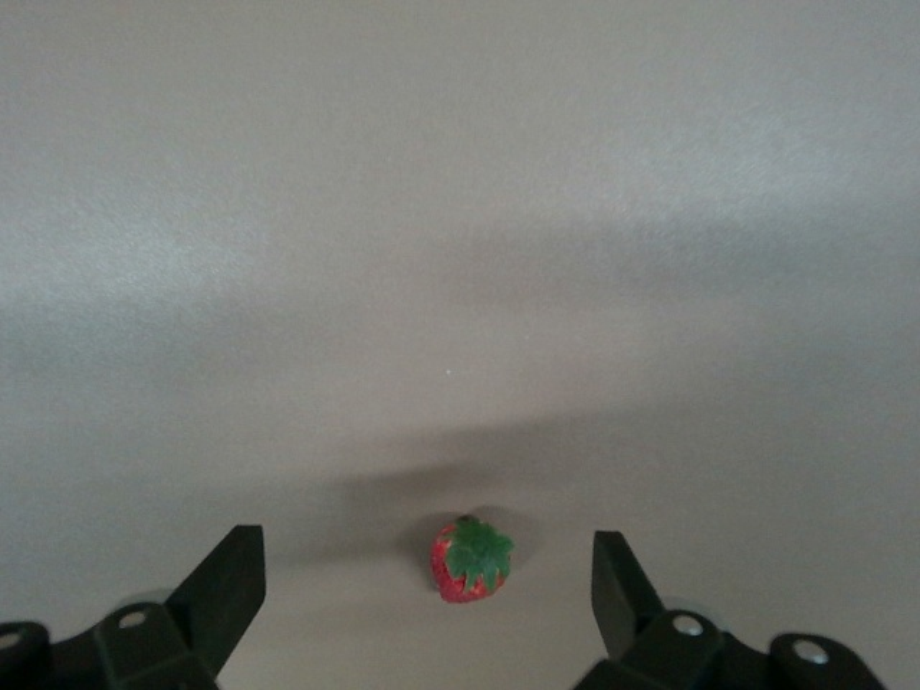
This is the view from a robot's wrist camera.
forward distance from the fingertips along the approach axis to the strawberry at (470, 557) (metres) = 0.049
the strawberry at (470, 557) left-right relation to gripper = right
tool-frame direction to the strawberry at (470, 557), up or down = down
